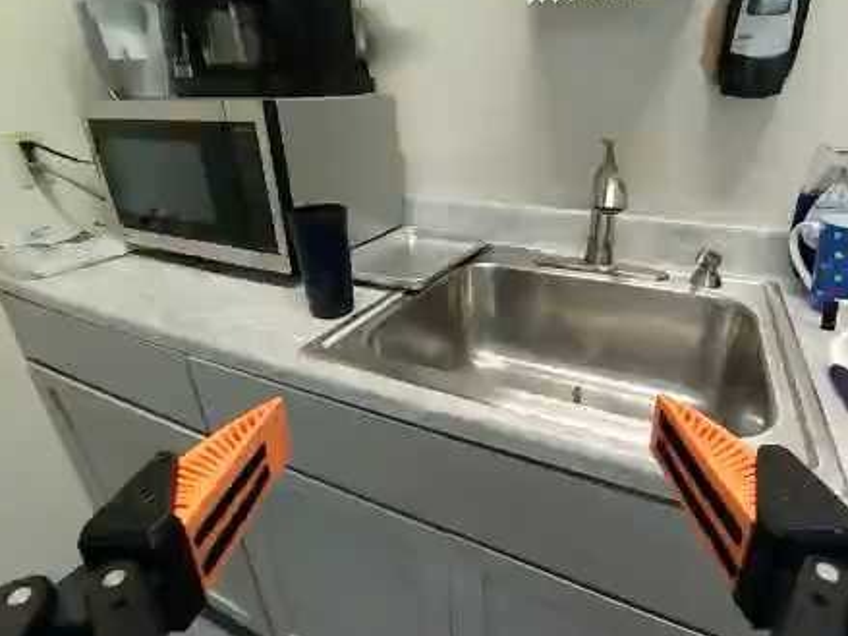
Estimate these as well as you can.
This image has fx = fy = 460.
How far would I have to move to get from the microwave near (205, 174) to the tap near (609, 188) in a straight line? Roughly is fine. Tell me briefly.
Looks like 26 inches.
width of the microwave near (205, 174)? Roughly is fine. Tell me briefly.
Around 11 inches across.
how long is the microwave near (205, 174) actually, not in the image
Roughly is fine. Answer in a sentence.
It comes to about 23 inches.
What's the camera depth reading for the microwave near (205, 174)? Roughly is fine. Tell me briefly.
About 30 inches.
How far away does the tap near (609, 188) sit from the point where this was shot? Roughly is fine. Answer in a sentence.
The tap near (609, 188) sits about 25 inches away.
